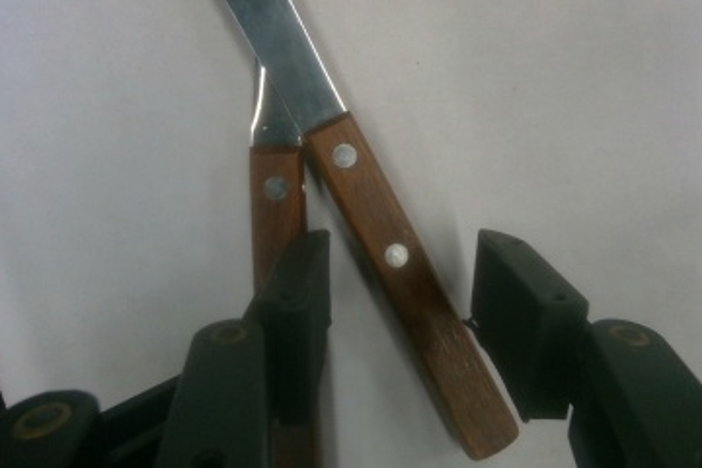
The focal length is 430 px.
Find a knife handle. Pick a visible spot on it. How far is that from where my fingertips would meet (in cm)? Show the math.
Where the fingertips would meet: pixel (397, 258), depth ≈ 11.2 cm
Knife handle: pixel (478, 412), depth ≈ 11.3 cm
Forward = object depth - fingertip depth = 11.3 - 11.2 = 0.1 cm
Right of the fingertips ≈ 2.2 cm
Down from the fingertips ≈ 4.1 cm
Distance = sqrt(forward^2 + right^2 + down^2) = sqrt(0.1^2 + 2.2^2 + 4.1^2) = 4.7 cm
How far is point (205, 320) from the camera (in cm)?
11.7
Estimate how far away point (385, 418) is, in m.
0.123
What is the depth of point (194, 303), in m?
0.116
